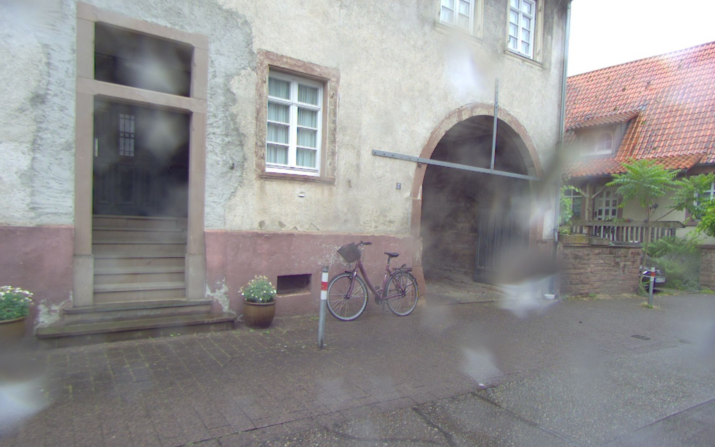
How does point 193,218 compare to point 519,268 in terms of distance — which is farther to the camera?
point 519,268

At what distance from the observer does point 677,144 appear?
17553 millimetres

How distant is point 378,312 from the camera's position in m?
7.08

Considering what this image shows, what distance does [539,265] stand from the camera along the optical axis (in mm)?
10213

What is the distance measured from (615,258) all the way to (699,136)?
9.46m

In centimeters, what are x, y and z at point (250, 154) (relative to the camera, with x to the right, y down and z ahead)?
(-151, -94, 605)

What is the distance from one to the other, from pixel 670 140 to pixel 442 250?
39.3 ft

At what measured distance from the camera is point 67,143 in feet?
15.8

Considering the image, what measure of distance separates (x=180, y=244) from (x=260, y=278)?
4.88 feet

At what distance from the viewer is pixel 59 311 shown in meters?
4.68

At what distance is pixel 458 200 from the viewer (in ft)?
39.9

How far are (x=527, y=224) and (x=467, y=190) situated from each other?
6.49ft

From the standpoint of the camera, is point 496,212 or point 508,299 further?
point 496,212

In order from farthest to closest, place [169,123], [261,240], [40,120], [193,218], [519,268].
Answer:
1. [519,268]
2. [169,123]
3. [261,240]
4. [193,218]
5. [40,120]

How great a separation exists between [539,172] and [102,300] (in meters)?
9.05

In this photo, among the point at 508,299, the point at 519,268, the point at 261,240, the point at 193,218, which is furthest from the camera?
the point at 519,268

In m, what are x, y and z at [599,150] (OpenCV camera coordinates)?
(10.80, -3.10, 19.92)

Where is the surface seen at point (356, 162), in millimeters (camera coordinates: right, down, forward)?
(-24, -961, 7142)

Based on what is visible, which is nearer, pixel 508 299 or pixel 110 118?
pixel 110 118

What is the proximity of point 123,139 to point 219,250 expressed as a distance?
2.75 m

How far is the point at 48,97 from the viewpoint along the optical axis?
4723mm

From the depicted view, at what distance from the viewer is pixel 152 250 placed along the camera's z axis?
630 cm

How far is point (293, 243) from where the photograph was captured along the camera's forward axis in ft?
21.0
